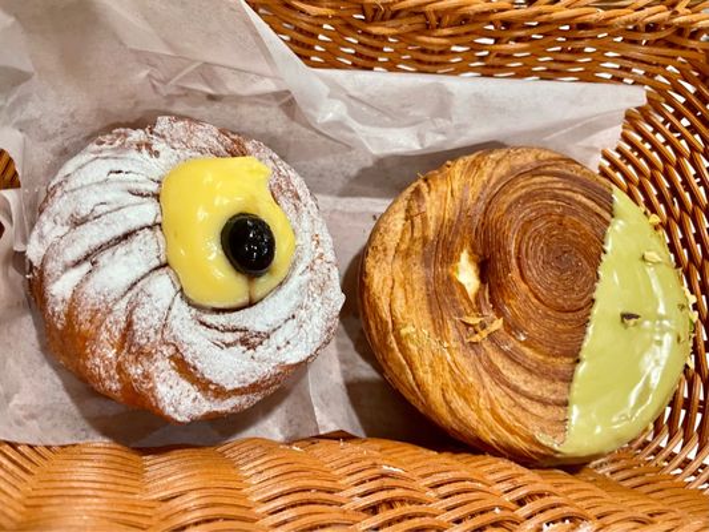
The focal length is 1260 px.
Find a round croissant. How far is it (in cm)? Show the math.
Location: (490, 294)
Edges: (471, 443), (508, 150)
Size in pixels = sqrt((508 - 471)^2 + (443 - 150)^2) = 295 px
Actual size: about 9.7 cm
Depth = focal length * actual size / size in pixels = 1260 * 9.7 / 295 = 41.4 cm
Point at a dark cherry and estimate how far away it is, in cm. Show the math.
Location: (249, 244)
Edges: (237, 214), (261, 274)
Size in pixels = sqrt((261 - 237)^2 + (274 - 214)^2) = 65 px
Actual size: about 2.0 cm
Depth = focal length * actual size / size in pixels = 1260 * 2.0 / 65 = 38.8 cm
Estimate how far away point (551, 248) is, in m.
0.421
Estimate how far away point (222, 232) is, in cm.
38.7
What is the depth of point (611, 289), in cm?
42.0
